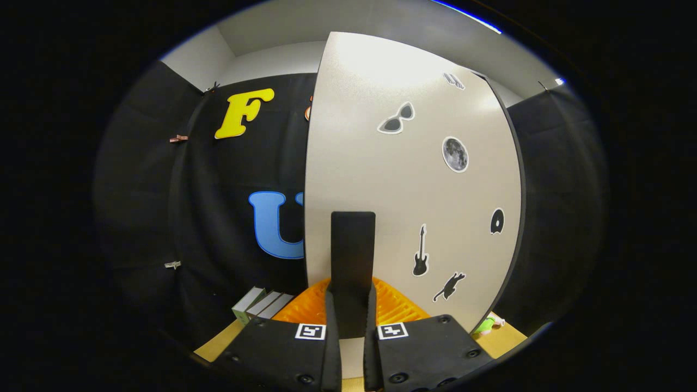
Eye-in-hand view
the spot at x=237, y=184 depth value:
611 mm
estimated depth of the spot at x=247, y=248:
611 mm
the spot at x=291, y=123 depth from viewpoint:
627 mm
lens-to-spot at x=471, y=256 distance:
194 mm
depth at the spot at x=254, y=240:
612 mm
larger camera distance the spot at x=223, y=305 or the spot at x=476, y=250:
the spot at x=223, y=305
3D distance between the spot at x=291, y=123 and the spot at x=247, y=248:
603 mm
